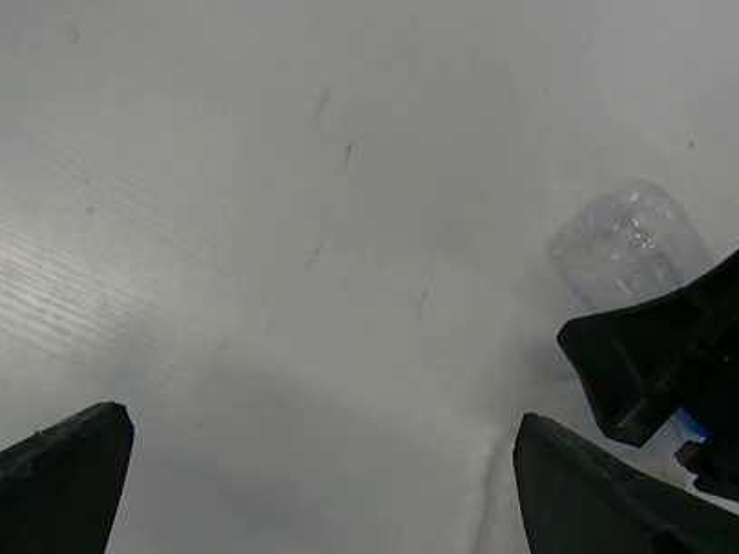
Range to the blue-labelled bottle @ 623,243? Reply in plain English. The depth is 16.8 in.
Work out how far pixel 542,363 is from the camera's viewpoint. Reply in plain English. The camera is 16.0 in from pixel 542,363.
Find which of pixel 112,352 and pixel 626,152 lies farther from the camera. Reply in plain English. Pixel 626,152, by depth.
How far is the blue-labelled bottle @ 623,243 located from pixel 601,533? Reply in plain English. It comes to 13.9 in.
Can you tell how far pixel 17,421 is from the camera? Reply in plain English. It's 12.3 in away.
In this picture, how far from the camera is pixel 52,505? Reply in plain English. The depth is 4.3 in.
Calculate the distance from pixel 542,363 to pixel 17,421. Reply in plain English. It comes to 10.8 in.
